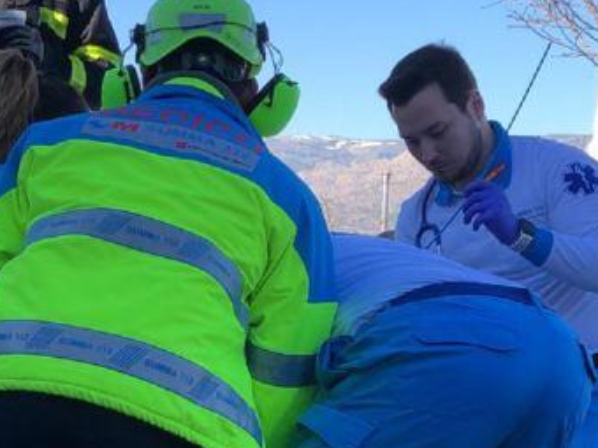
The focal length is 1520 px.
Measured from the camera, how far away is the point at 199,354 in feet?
9.25

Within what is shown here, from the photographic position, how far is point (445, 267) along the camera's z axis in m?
3.51

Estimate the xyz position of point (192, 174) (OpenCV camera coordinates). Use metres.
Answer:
(-0.21, -0.10, 3.02)

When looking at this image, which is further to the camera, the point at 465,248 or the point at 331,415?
the point at 465,248

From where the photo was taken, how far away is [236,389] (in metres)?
2.87

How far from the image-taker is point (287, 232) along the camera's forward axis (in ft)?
10.3

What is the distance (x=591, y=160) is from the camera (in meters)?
4.67

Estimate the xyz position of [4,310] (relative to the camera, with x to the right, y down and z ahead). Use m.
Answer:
(-0.56, 0.16, 2.86)

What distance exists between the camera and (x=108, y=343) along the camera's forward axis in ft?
9.04

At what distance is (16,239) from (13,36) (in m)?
2.02

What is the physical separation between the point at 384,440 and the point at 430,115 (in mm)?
1466

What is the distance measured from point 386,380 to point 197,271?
538 mm

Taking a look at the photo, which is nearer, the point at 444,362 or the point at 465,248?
the point at 444,362

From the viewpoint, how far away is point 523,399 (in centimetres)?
322

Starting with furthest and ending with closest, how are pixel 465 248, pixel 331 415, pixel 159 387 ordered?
pixel 465 248
pixel 331 415
pixel 159 387

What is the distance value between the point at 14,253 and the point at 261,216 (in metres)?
0.54

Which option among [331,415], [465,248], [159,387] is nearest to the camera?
[159,387]

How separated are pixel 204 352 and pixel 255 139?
569 mm

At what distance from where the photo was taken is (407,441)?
10.5 feet

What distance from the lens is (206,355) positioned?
9.29 feet

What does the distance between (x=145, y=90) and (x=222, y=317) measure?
66 centimetres

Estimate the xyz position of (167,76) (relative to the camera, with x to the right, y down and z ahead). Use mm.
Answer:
(-285, -321, 3309)

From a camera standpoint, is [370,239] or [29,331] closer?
[29,331]
